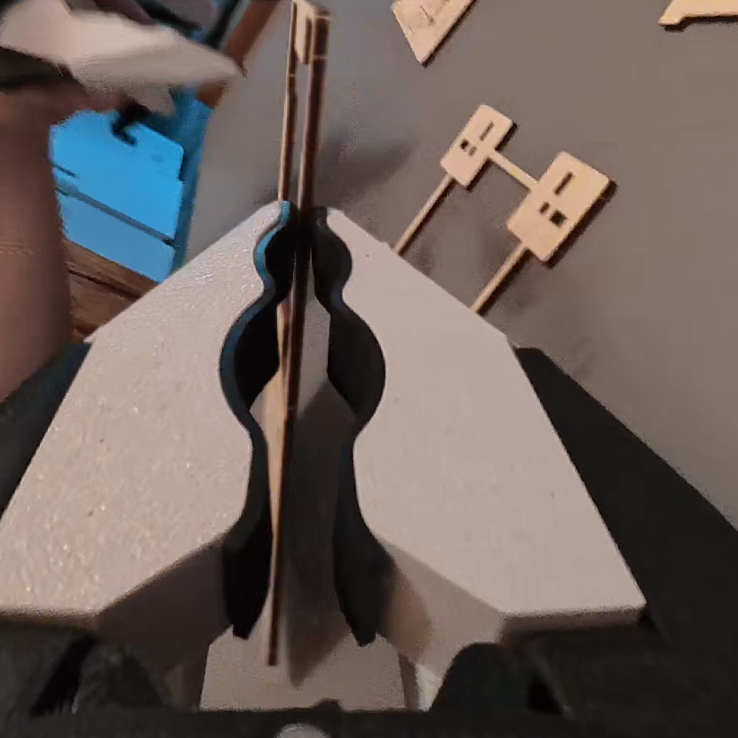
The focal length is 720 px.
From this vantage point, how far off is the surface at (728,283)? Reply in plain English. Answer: The distance between the lens and the surface at (728,283) is 5.5 inches.
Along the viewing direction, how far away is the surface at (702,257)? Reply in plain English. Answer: The image puts the surface at (702,257) at a depth of 5.8 inches.
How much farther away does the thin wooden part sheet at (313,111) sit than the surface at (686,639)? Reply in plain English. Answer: The front-to-back separation from the surface at (686,639) back to the thin wooden part sheet at (313,111) is 2.3 inches.
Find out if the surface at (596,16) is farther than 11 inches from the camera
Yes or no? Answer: No
